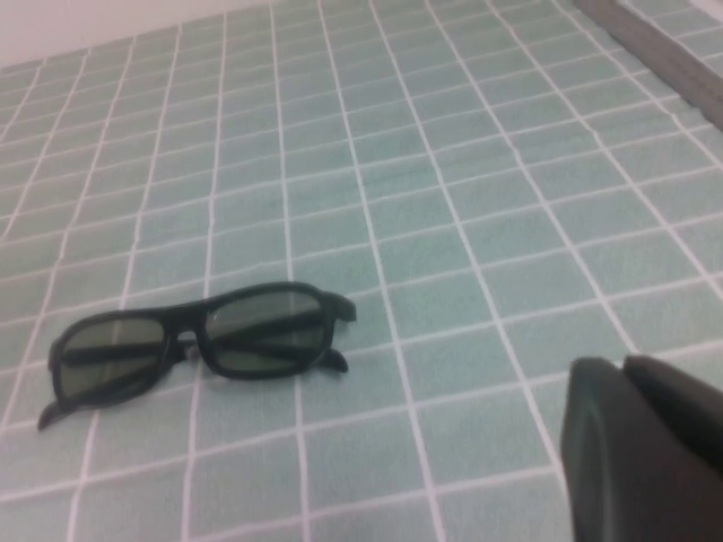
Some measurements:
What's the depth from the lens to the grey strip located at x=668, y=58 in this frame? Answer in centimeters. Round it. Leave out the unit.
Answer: 48
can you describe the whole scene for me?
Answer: a pale green surface marked with a grid of whitish lines fills most of the view, and a pair of dark glasses with black frames rests on the left side of it. a dark, blurry part of the gripper pokes in at the bottom right corner. a greyish-brown strip runs across the top right corner.
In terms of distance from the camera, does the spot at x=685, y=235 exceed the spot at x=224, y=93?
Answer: No
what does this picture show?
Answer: a pair of black-framed glasses with dark lenses lying folded on a pale green surface with a white grid, with part of a dark gripper at the lower right.
